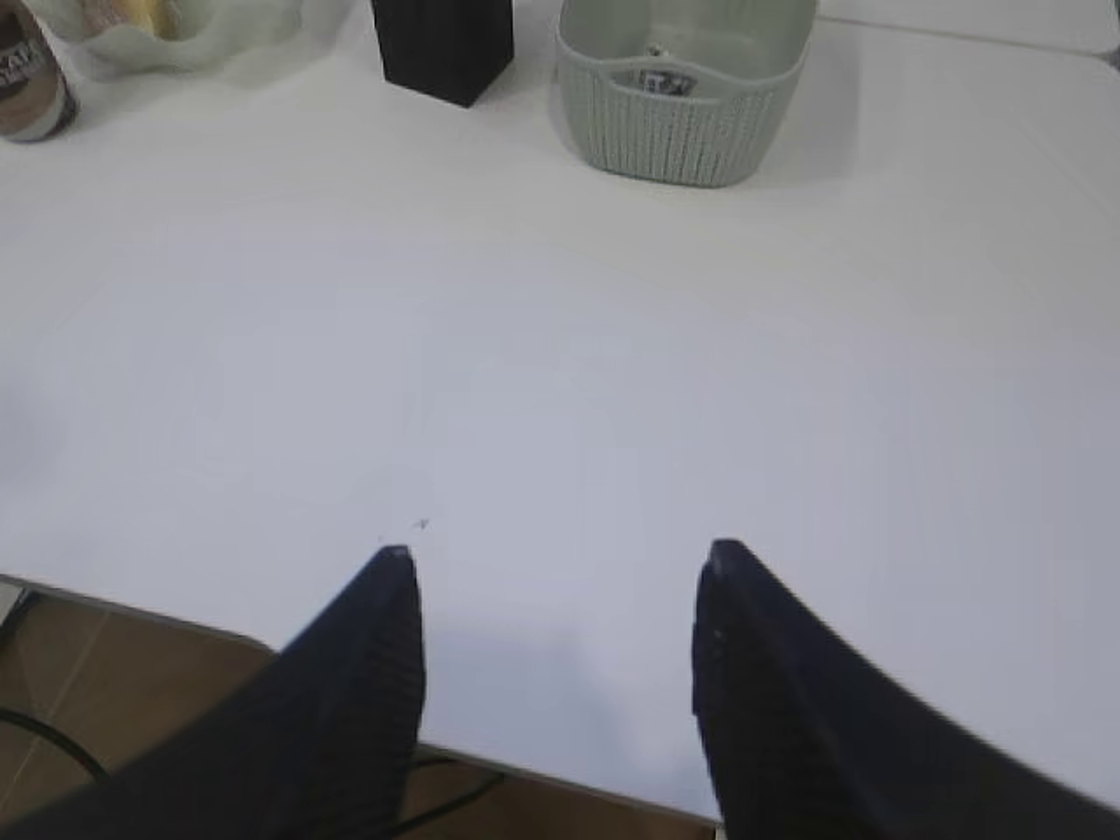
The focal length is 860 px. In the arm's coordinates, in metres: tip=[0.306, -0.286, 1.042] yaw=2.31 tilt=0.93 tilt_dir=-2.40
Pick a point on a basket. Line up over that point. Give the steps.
Basket: at (683, 132)
Where the gripper would land: (546, 760)
Gap right in the image ≈ 0.085 m
Gap up in the image ≈ 0.344 m
Image right, in the arm's axes = (cos(yaw), sin(yaw)) = (cos(2.31), sin(2.31)) = (-0.674, 0.739)
Image up, in the arm's axes = (-sin(yaw), cos(yaw)) = (-0.739, -0.674)
Move = gap right × image right + gap up × image up = 0.085 × (-0.674, 0.739) + 0.344 × (-0.739, -0.674) = (-0.312, -0.169) m
New position = tip + move = (0.306, -0.286) + (-0.312, -0.169) = (-0.006, -0.455) m
Distance to move = √((-0.312)² + (-0.169)²) = 0.355 m
Lined up to begin with (within 0.02 m)? 0.355 ≥ 0.02, so no
